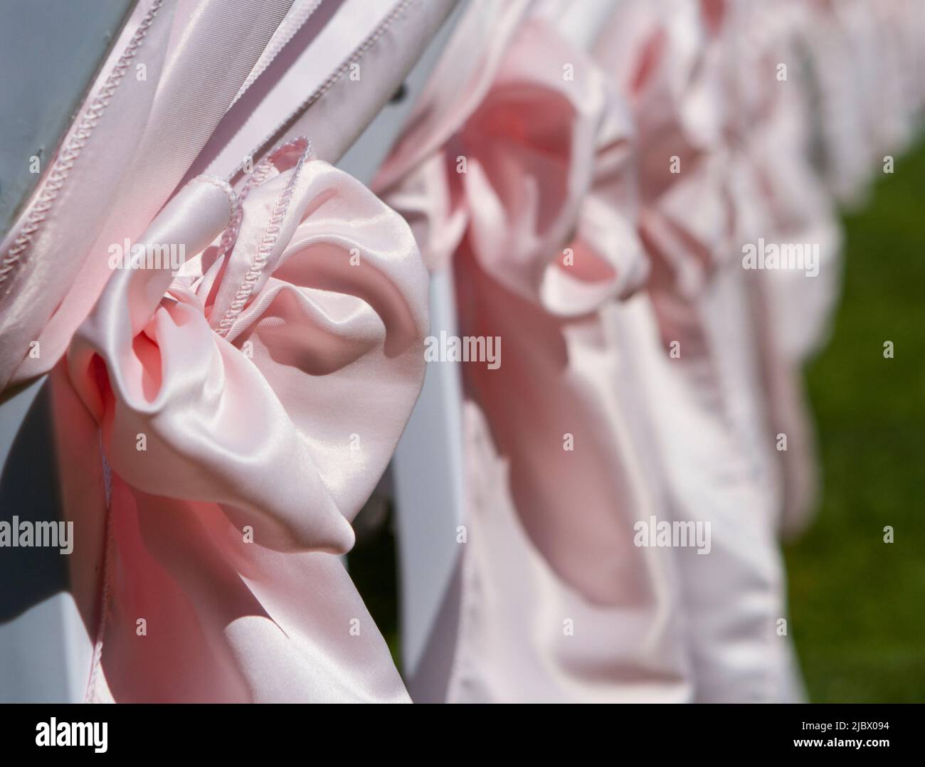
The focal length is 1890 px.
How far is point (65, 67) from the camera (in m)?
0.83
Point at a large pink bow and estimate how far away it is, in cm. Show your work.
Position in the image: (252, 436)
Endpoints: (215, 695), (299, 140)
Size in pixels = √((299 − 215)² + (695 − 140)²) = 561 px
Physical size ≈ 27.0 cm
Depth = focal length × physical size / size in pixels = 1890 × 27.0 / 561 = 91.0 cm
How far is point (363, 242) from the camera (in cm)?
92.8
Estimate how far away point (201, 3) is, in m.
0.89
